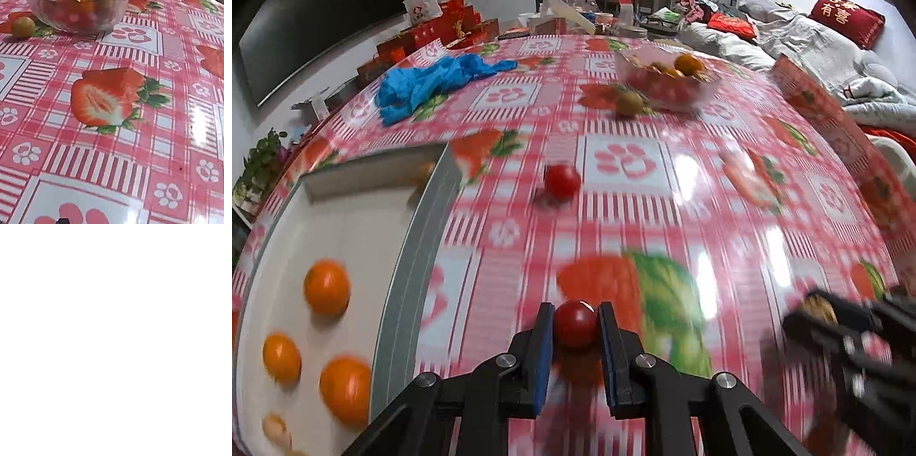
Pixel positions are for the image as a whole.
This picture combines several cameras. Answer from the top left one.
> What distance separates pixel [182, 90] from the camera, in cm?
In this image, the depth of pixel [182, 90] is roughly 23.1 cm.
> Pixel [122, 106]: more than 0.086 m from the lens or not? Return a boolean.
True
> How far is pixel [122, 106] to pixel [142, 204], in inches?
The distance from pixel [122, 106] to pixel [142, 204] is 3.3 in.
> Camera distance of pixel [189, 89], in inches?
The z-distance from the camera to pixel [189, 89] is 9.2 in.
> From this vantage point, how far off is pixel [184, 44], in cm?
The depth of pixel [184, 44] is 30.5 cm.
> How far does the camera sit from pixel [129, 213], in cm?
The depth of pixel [129, 213] is 13.7 cm.
